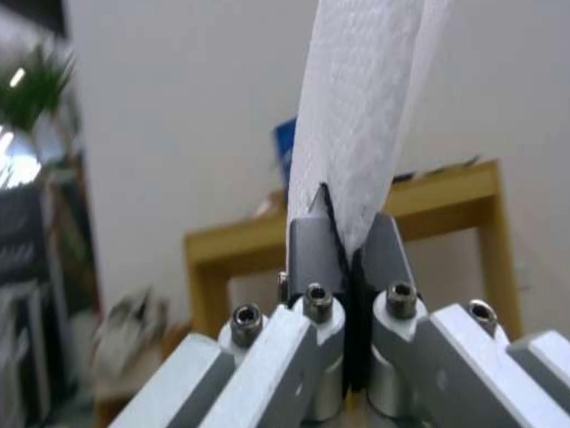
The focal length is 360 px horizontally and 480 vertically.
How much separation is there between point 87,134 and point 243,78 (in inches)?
42.97

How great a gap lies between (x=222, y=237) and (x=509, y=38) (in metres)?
1.543

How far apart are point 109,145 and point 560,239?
8.313 feet

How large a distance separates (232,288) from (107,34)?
1437 millimetres

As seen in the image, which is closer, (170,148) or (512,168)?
(512,168)

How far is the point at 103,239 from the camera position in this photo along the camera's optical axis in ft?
7.582

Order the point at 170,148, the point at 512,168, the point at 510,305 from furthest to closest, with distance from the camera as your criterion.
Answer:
1. the point at 170,148
2. the point at 512,168
3. the point at 510,305

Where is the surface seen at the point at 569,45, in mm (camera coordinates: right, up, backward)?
(1335, 591, -1587)

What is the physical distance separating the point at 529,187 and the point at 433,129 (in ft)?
1.633

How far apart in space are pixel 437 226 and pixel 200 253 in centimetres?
114.7

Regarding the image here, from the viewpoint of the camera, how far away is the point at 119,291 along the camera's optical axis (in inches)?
89.26

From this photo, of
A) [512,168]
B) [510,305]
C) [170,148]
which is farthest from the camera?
[170,148]

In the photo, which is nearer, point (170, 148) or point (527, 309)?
point (527, 309)

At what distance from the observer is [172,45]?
84.77 inches

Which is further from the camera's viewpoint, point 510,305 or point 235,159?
point 235,159

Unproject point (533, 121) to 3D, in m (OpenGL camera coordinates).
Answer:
(1.193, 0.333, -1.638)

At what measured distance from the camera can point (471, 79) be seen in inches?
67.34

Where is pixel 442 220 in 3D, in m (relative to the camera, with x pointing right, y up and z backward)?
(0.765, -0.022, -1.691)

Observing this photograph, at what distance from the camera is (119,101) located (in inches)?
89.28

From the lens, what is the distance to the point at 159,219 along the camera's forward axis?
7.183 feet

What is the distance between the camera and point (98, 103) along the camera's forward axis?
2315 mm

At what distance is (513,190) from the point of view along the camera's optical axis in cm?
167.1

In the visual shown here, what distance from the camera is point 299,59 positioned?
1.899m
